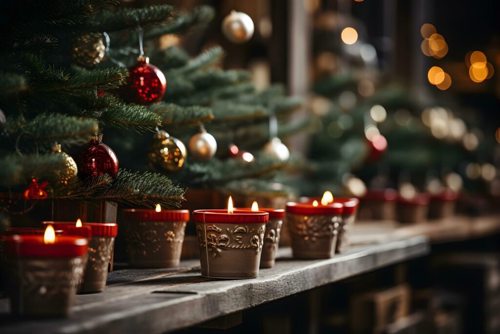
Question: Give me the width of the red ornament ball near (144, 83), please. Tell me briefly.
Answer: Maybe 0.056 meters.

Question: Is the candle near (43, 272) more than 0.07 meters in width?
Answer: Yes.

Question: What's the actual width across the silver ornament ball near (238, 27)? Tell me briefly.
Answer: Around 0.051 meters, I'd say.

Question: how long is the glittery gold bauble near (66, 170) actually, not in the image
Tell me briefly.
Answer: About 0.048 meters.

